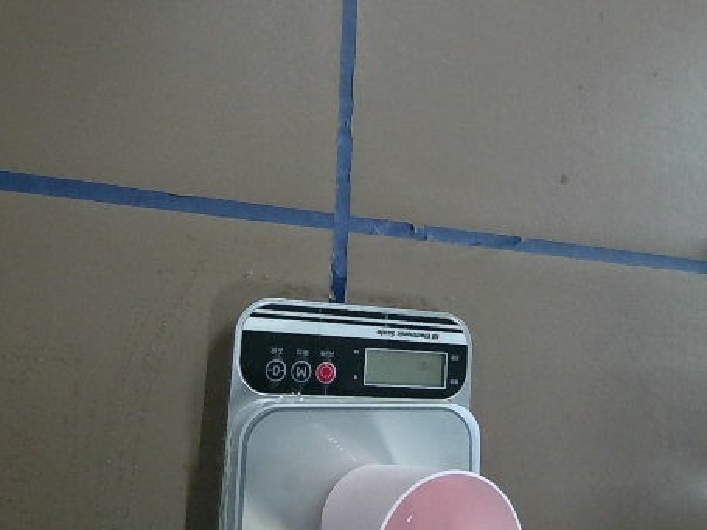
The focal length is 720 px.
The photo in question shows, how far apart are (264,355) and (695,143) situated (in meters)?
0.39

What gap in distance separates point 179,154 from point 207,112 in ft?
0.10

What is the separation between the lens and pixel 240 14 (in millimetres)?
419

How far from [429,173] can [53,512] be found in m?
0.29

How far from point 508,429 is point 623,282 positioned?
0.470ft

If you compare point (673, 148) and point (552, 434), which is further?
point (673, 148)

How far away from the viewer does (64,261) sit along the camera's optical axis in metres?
0.37

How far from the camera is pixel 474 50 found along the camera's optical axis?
485mm

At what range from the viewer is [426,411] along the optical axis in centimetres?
41.3

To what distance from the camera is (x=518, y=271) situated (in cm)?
48.6

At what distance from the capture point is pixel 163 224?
15.42 inches

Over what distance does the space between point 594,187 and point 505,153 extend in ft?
0.26

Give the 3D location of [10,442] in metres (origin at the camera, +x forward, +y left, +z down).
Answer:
(0.353, 0.167, 0.086)

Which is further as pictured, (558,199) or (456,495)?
(558,199)

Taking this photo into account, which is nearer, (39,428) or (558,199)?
(39,428)

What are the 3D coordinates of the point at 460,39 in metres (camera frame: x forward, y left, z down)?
(0.481, -0.072, -0.151)

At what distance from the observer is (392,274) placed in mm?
447

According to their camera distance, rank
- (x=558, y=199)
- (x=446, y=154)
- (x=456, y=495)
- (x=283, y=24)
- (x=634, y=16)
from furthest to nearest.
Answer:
(x=634, y=16)
(x=558, y=199)
(x=446, y=154)
(x=283, y=24)
(x=456, y=495)

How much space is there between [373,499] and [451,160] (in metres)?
0.23

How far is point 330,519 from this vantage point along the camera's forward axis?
0.36 meters

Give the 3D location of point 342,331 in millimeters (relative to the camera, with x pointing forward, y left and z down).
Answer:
(410, 6, 38)

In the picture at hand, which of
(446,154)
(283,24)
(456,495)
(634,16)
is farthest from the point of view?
(634,16)

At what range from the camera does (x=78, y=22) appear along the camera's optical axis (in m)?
0.38
